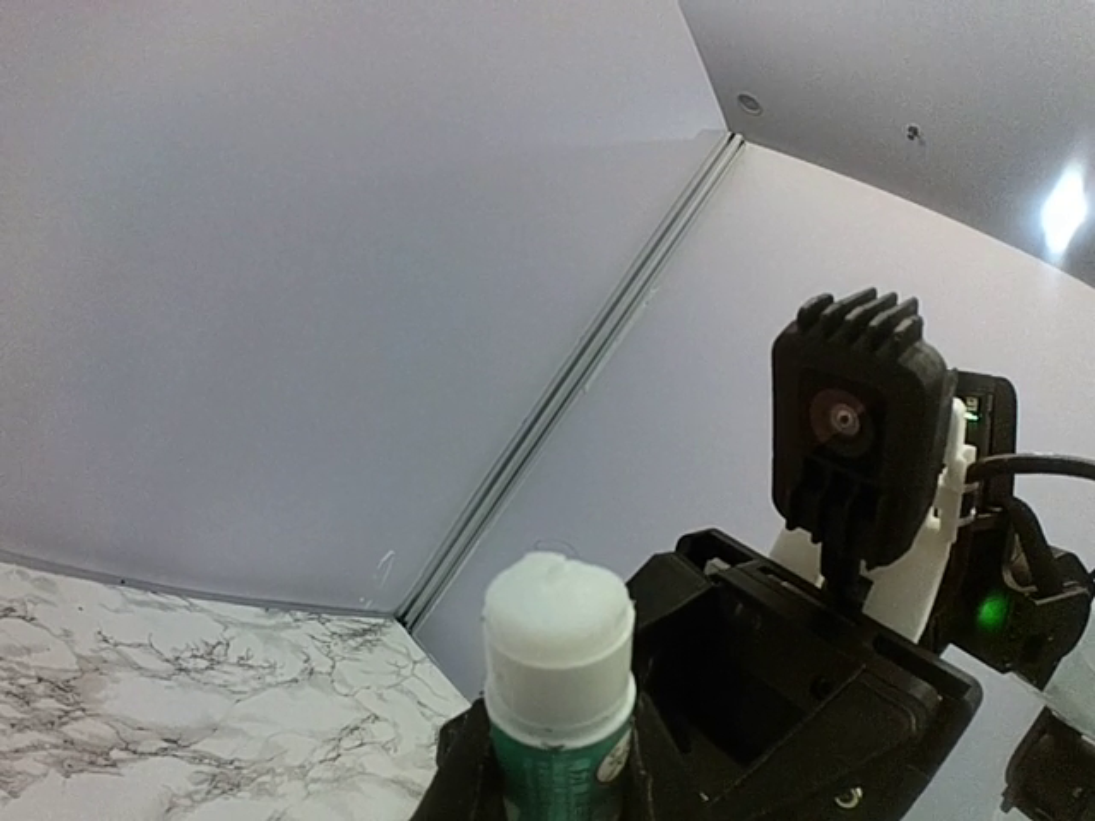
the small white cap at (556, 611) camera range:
6.0 centimetres.
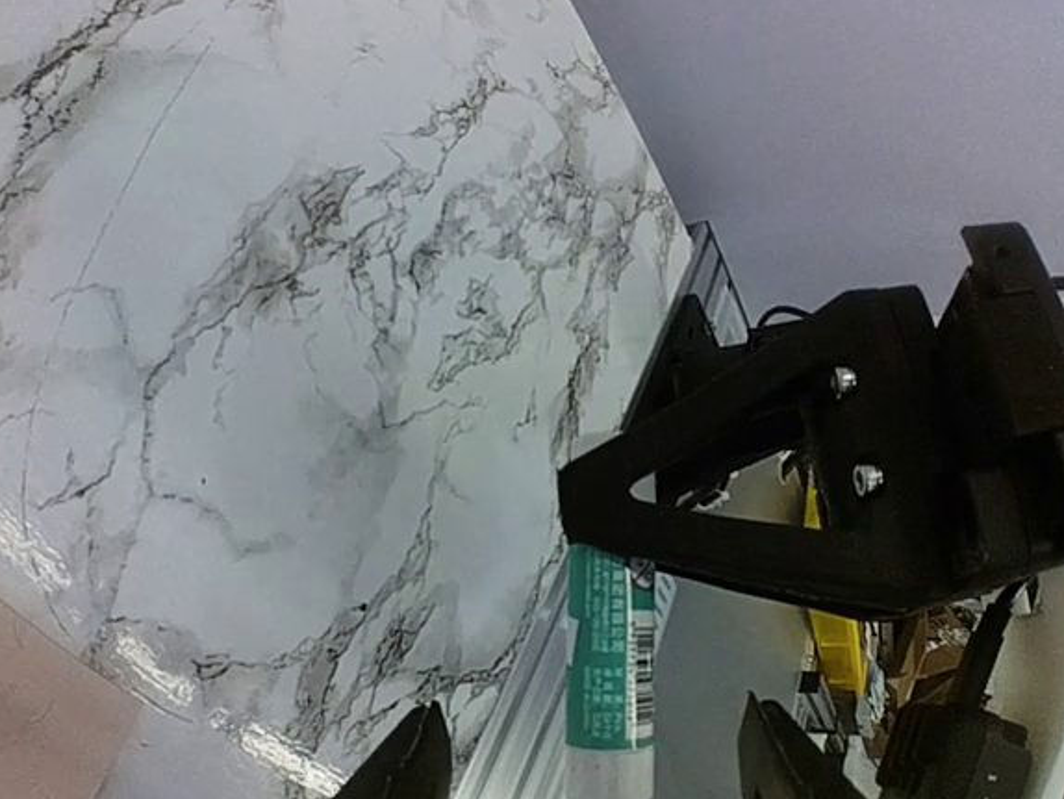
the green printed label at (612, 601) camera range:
12.4 centimetres.
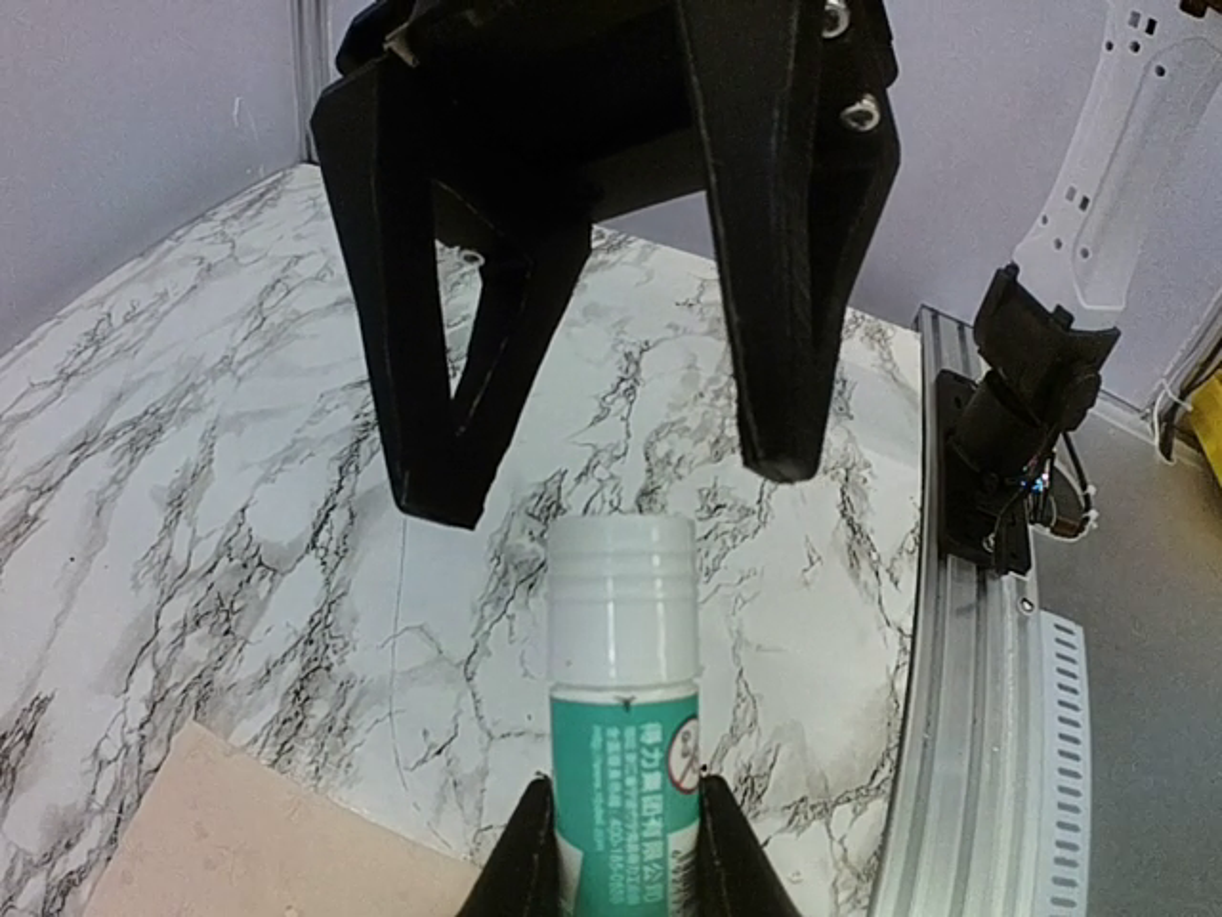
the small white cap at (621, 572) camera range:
7.4 centimetres.
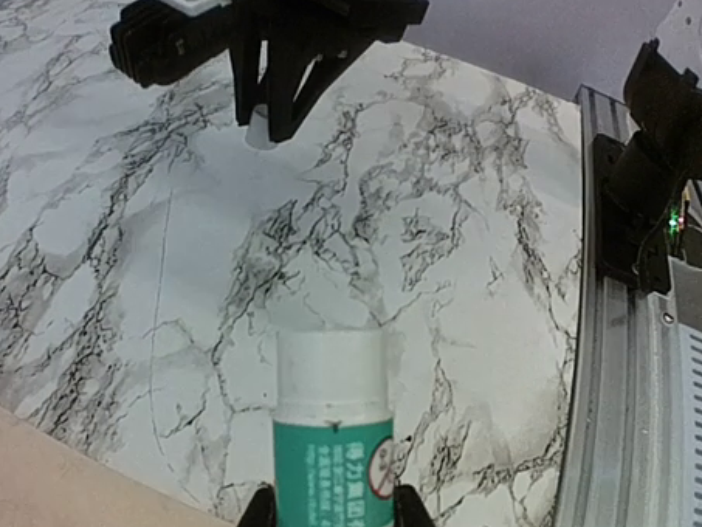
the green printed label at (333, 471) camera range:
7.0 centimetres.
